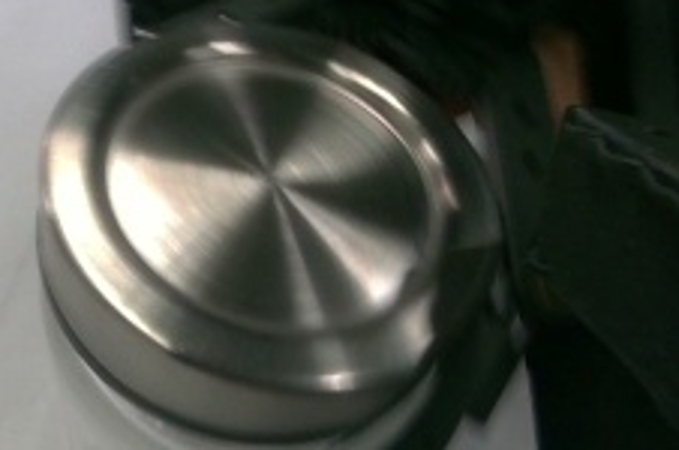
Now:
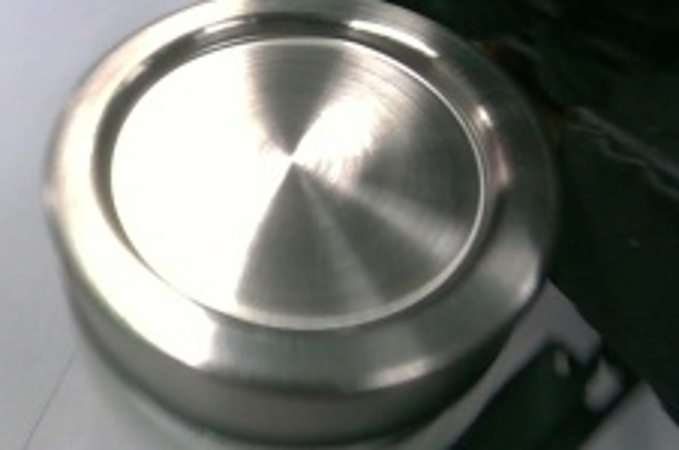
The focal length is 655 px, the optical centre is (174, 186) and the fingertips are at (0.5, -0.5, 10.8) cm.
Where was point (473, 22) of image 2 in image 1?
[356, 26]
